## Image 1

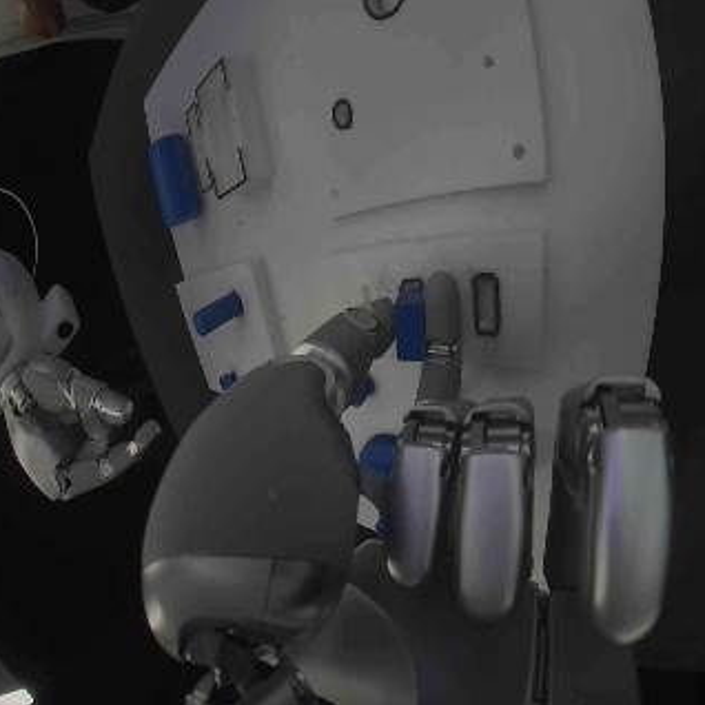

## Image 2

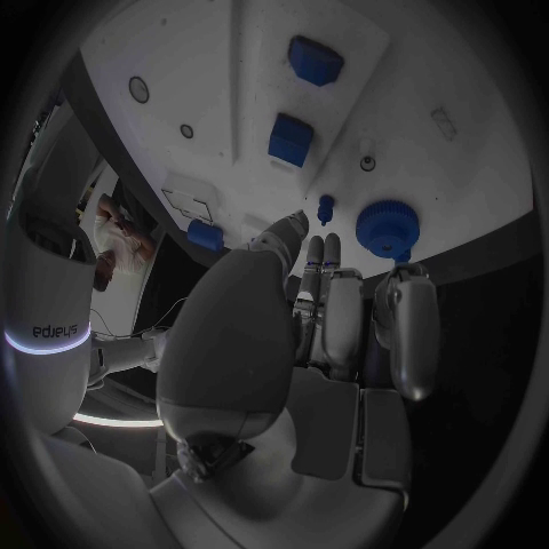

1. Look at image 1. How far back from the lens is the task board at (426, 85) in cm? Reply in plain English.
The distance from the camera to the task board at (426, 85) is 10.5 centimeters.
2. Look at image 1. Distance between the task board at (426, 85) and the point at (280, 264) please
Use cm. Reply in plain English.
As the crow flies, the task board at (426, 85) to the point at (280, 264) is 13.5 centimeters.
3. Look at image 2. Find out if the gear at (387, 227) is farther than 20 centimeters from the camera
no
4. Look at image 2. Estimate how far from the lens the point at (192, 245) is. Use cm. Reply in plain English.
The camera depth at the point at (192, 245) is 43.1 centimeters.
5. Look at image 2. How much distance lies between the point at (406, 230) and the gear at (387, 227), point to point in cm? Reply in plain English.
The real-world distance between the point at (406, 230) and the gear at (387, 227) is approximately 1.9 centimeters.
